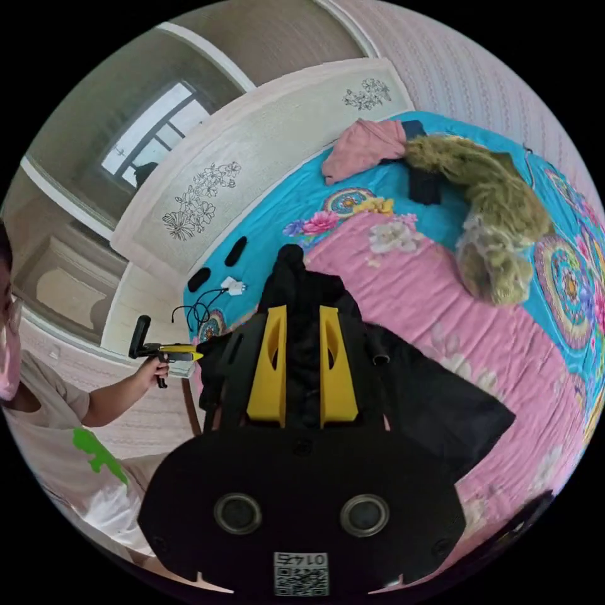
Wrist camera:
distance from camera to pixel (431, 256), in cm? 30.5 cm.
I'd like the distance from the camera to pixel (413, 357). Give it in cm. 25.4 cm.
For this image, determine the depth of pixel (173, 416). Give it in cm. 127.0 cm.
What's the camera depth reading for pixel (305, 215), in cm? 57.8 cm.
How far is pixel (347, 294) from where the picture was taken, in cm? 35.3 cm.
